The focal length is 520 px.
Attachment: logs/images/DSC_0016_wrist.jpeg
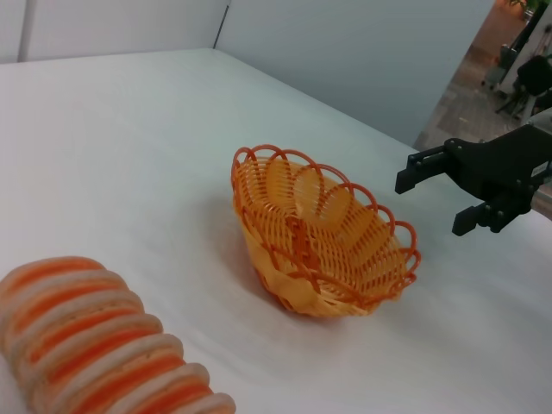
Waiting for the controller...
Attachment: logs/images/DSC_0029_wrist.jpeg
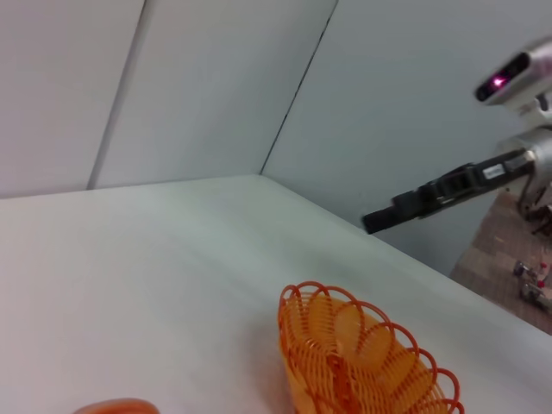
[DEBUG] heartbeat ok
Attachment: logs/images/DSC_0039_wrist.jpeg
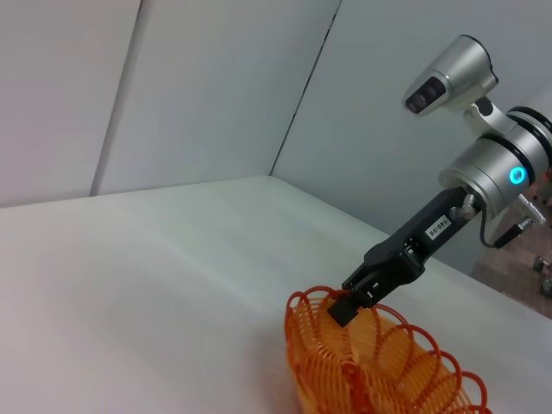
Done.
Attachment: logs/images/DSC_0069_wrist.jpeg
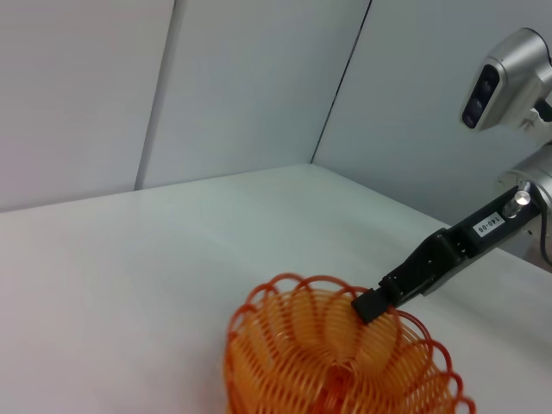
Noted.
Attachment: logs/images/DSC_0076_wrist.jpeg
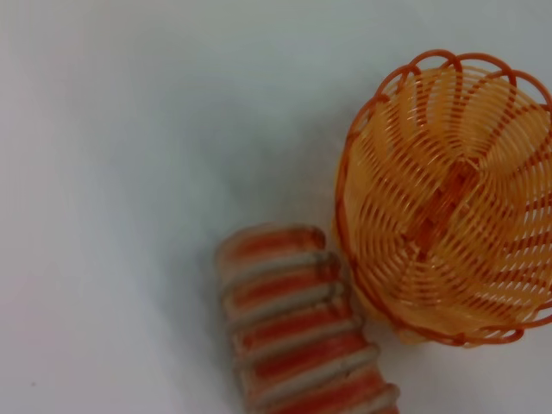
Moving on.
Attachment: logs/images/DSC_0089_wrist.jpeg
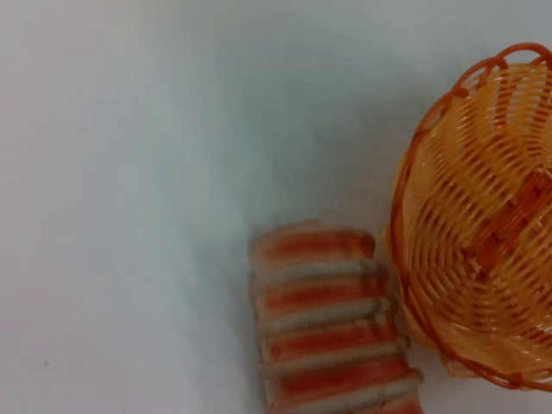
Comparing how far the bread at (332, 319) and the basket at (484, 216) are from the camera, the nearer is the bread.
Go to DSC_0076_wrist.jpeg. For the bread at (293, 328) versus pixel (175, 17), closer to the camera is the bread at (293, 328).
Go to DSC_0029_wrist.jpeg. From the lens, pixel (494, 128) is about 759 millimetres away.
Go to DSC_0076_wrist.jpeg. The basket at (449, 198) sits 289 millimetres from the camera.
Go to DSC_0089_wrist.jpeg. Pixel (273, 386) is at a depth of 190 millimetres.
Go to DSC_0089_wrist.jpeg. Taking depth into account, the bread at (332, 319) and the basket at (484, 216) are 106 millimetres apart.
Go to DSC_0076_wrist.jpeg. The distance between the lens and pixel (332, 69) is 330 millimetres.
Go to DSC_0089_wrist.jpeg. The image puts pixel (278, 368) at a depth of 188 millimetres.
